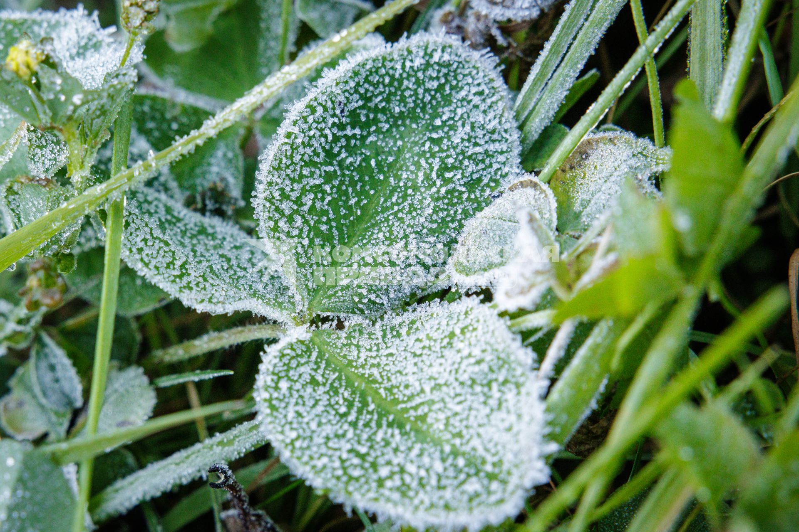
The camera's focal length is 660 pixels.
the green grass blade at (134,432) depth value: 58 millimeters
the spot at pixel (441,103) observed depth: 72 millimeters
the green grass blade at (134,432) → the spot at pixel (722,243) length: 51 millimeters
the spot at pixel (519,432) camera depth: 55 millimeters
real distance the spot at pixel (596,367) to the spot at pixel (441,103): 33 millimeters
